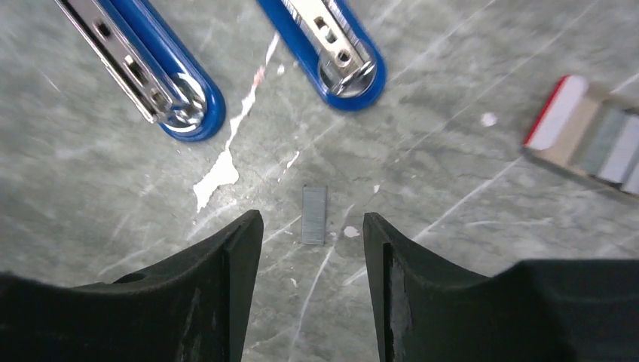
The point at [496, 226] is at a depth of 18 cm.
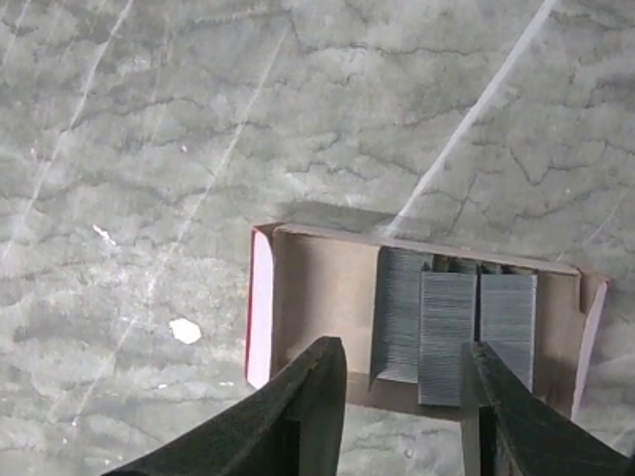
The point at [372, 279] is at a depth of 16 cm.
